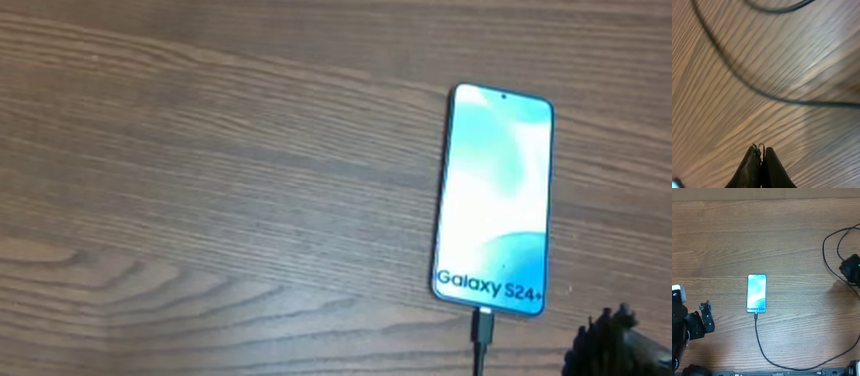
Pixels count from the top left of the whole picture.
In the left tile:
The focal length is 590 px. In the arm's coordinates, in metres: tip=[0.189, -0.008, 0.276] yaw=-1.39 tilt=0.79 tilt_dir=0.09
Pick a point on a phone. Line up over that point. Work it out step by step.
Phone: pixel (495, 198)
Spot straight below the gripper: (215, 350)
Gap right in the picture ≈ 0.189 m
Gap up in the picture ≈ 0.102 m
Picture right, in the arm's axes = (cos(yaw), sin(yaw)) = (cos(-1.39), sin(-1.39)) = (0.180, -0.984)
Picture up, in the arm's axes = (-sin(yaw), cos(yaw)) = (0.984, 0.180)
Move = gap right × picture right + gap up × picture up = 0.189 × (0.180, -0.984) + 0.102 × (0.984, 0.180) = (0.134, -0.168) m
Goal = tip + move = (0.189, -0.008) + (0.134, -0.168) = (0.323, -0.176) m
Length of the move = √(0.134² + (-0.168)²) = 0.215 m
Lined up already (within 0.02 m)? 0.215 ≥ 0.02, so no
